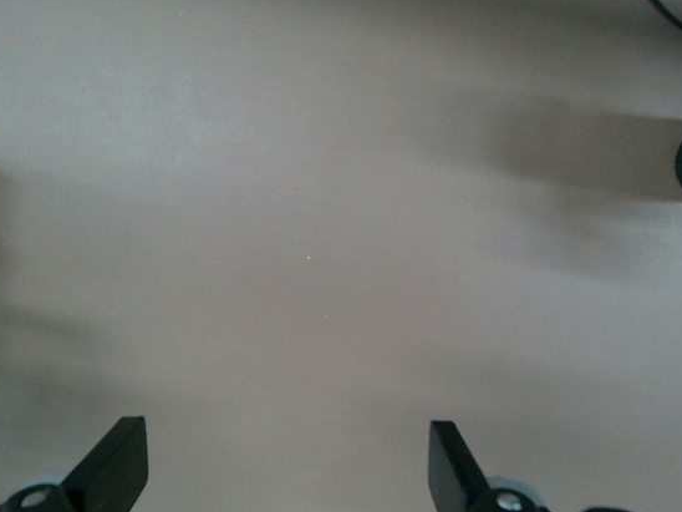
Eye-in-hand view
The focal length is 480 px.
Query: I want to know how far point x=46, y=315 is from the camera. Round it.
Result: 60 centimeters
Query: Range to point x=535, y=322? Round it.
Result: 60 centimeters
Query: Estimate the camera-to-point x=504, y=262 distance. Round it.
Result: 59 centimeters
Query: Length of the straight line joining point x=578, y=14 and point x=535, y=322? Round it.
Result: 37 centimeters
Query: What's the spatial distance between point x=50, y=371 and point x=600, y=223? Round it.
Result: 71 centimeters
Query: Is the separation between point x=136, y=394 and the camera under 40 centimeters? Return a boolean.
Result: false
